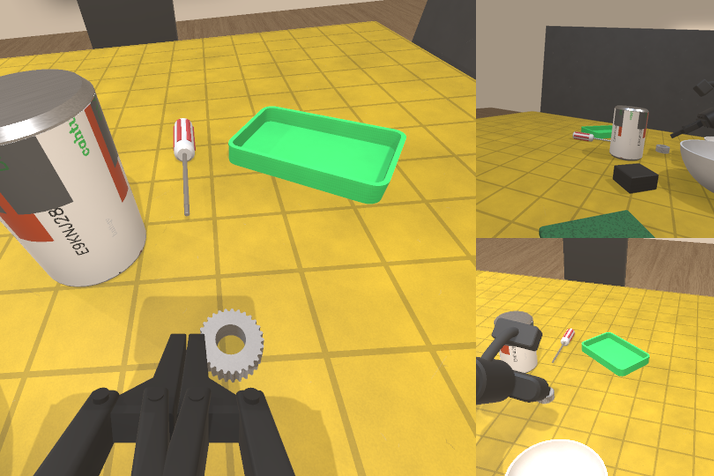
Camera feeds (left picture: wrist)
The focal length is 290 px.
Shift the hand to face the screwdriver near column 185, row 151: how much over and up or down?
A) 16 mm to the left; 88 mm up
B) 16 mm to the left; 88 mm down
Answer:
A)
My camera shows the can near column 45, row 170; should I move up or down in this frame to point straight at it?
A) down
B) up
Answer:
B)
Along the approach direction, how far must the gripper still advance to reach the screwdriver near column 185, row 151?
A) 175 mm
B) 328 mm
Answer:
A)
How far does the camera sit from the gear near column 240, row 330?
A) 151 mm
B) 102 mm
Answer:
A)
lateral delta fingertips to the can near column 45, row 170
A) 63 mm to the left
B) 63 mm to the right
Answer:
A)
